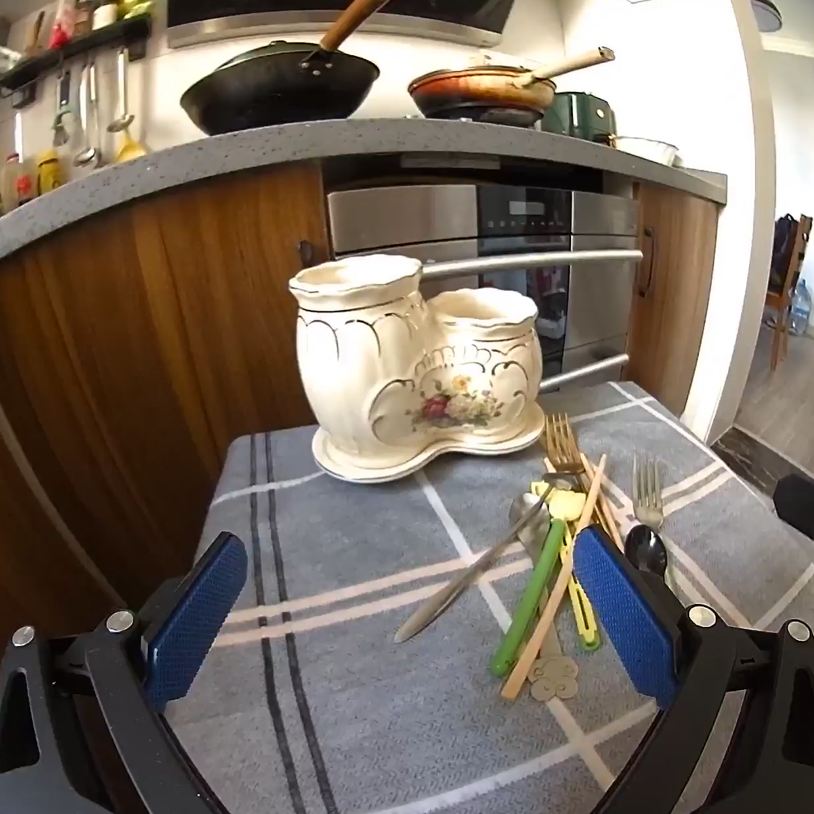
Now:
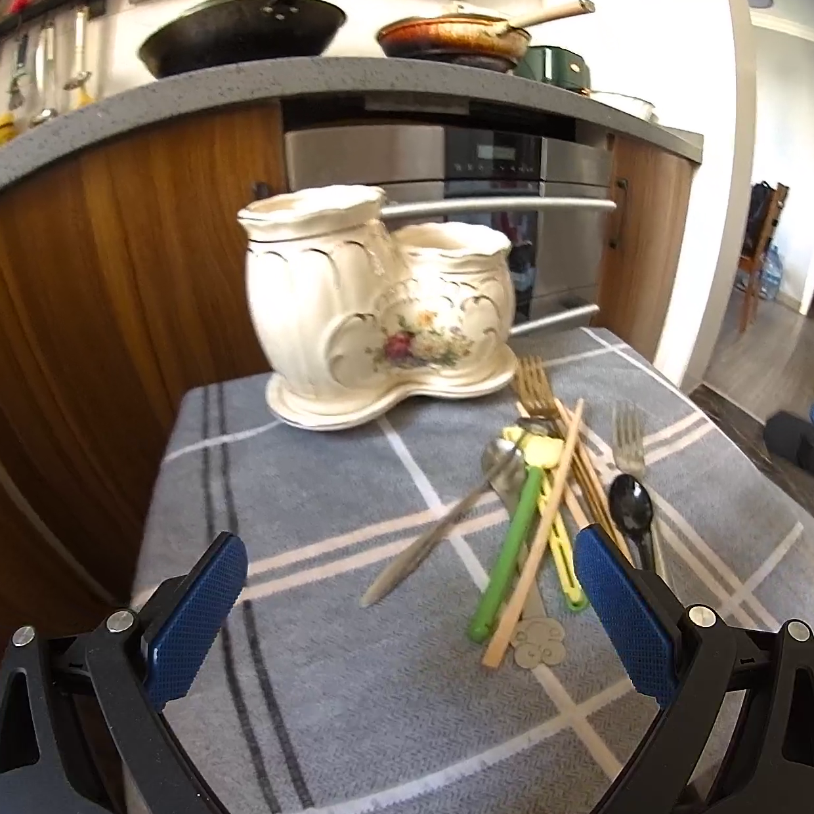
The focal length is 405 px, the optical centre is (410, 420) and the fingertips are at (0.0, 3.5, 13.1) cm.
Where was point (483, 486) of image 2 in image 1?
[510, 537]
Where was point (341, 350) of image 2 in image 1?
[383, 412]
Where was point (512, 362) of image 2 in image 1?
[540, 420]
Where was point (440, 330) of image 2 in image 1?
[473, 393]
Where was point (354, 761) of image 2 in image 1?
[379, 777]
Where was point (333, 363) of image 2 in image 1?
[375, 423]
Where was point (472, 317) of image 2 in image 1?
[502, 381]
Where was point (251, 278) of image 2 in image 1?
[300, 343]
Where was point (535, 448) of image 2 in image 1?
[560, 502]
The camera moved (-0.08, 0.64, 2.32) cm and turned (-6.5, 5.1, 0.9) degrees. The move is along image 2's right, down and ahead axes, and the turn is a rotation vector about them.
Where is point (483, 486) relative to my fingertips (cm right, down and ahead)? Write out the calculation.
Match in image 1: (510, 537)
Lens distortion: too large to triangulate
Depth by eye: about 23.2 cm
Right of the camera = (x - centre x) * depth / focal length = (483 - 410) * 23.2 / 405 = 4.2 cm
Down from the camera = (y - centre y) * depth / focal length = (486 - 420) * 23.2 / 405 = 3.8 cm
Offset = (right, down, depth) - fingertips = (4.2, 3.8, 23.2) - (0.0, 3.5, 13.1) = (4.2, 0.3, 10.1) cm
Is that point where the fingertips would close? no
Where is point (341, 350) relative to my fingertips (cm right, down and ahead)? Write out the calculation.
Match in image 1: (383, 412)
Lens distortion: too large to triangulate
Depth by eye: about 22.1 cm
Right of the camera = (x - centre x) * depth / focal length = (341 - 410) * 22.1 / 405 = -3.8 cm
Down from the camera = (y - centre y) * depth / focal length = (350 - 420) * 22.1 / 405 = -3.8 cm
Offset = (right, down, depth) - fingertips = (-3.8, -3.8, 22.1) - (0.0, 3.5, 13.1) = (-3.8, -7.3, 9.0) cm
Is that point where the fingertips would close? no
